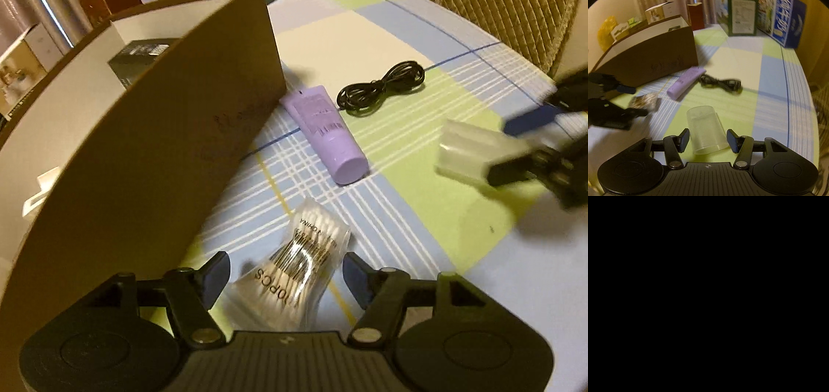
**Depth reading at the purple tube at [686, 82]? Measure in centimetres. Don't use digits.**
Twenty-four centimetres

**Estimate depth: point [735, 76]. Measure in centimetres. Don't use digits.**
Twenty-six centimetres

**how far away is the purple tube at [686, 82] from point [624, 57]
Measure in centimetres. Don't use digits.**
Seventeen centimetres

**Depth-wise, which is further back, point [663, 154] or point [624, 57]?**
Point [624, 57]

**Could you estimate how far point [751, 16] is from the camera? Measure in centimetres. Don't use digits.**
Thirty-two centimetres

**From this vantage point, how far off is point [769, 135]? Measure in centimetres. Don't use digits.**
Seventeen centimetres

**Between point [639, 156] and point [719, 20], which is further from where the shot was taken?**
Point [719, 20]

